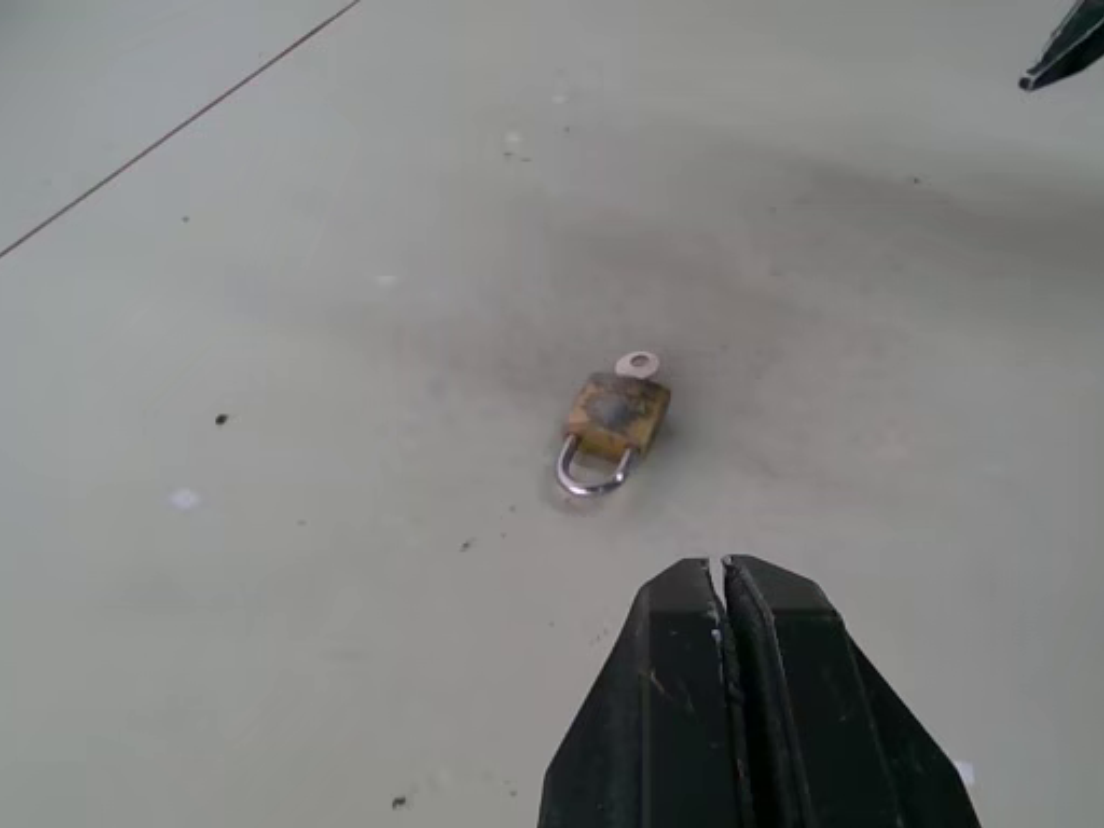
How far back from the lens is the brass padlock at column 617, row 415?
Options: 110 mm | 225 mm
225 mm
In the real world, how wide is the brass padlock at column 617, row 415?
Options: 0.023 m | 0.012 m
0.023 m
